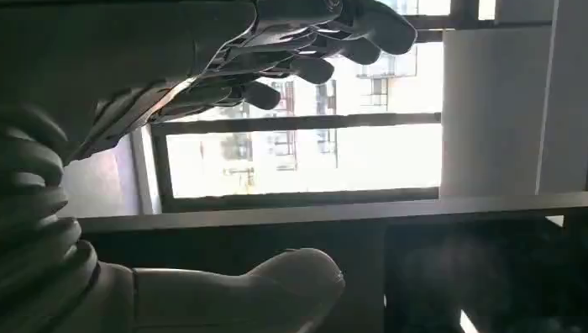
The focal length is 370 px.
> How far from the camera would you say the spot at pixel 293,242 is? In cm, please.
29.2
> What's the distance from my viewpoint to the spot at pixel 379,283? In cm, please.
30.8
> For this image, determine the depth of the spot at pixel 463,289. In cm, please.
31.7
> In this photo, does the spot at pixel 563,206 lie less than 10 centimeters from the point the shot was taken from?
Nope
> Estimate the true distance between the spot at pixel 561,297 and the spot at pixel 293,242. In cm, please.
26.0
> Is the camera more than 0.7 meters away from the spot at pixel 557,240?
Nope
